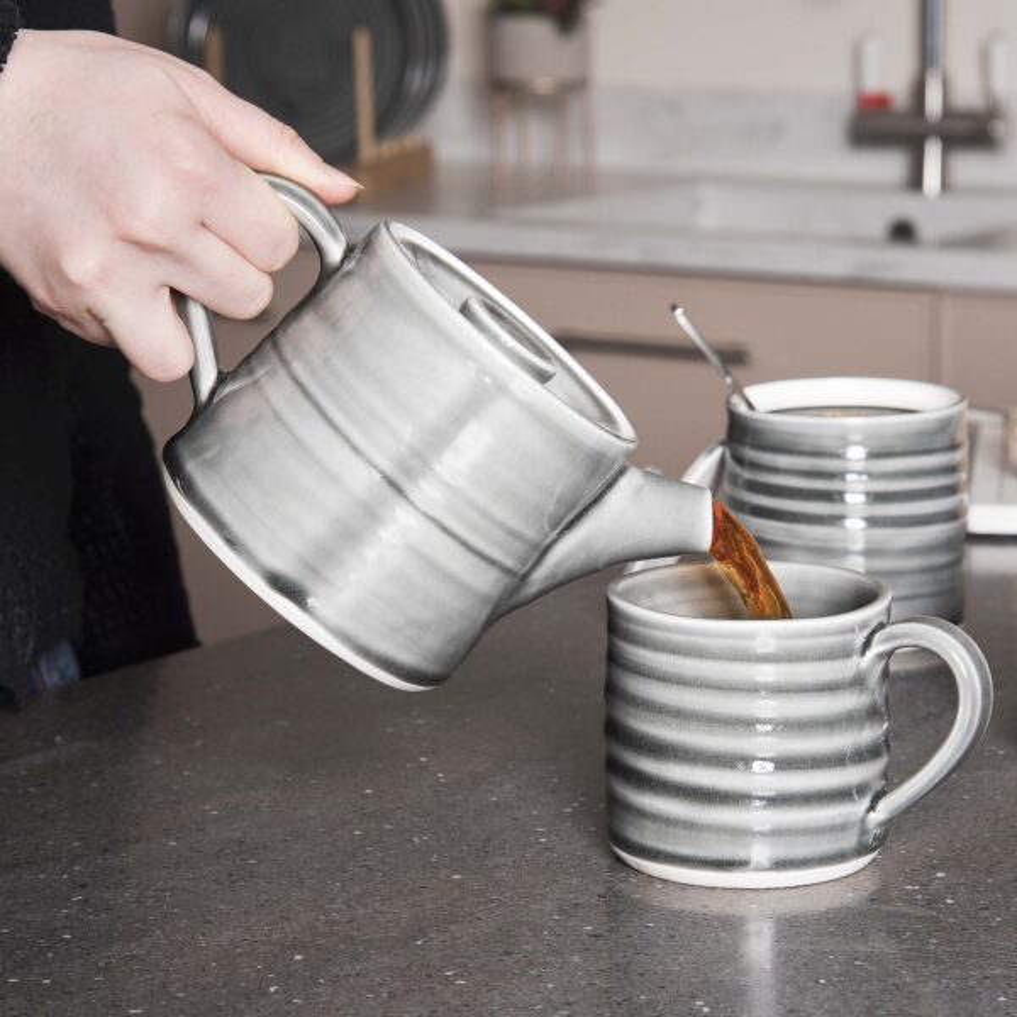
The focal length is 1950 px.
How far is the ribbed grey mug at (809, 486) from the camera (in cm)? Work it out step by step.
Edges: (684, 479), (967, 479)
Physical size ≈ 14.5 cm
Apparent size = 967 − 684 = 283 px
Distance from the camera = focal length × physical size / apparent size = 1950 × 14.5 / 283 = 99.9 cm
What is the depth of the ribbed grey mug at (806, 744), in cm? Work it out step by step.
Edges: (604, 718), (991, 718)
Physical size ≈ 14.2 cm
Apparent size = 991 − 604 = 387 px
Distance from the camera = focal length × physical size / apparent size = 1950 × 14.2 / 387 = 71.6 cm
